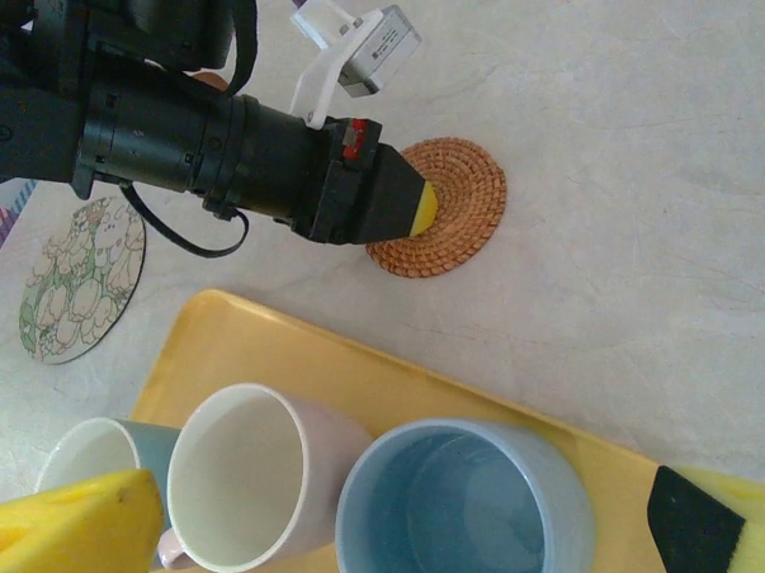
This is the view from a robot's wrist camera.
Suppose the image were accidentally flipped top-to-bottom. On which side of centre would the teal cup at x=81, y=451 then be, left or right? Left
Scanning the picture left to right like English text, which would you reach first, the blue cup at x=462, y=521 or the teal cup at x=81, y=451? The teal cup
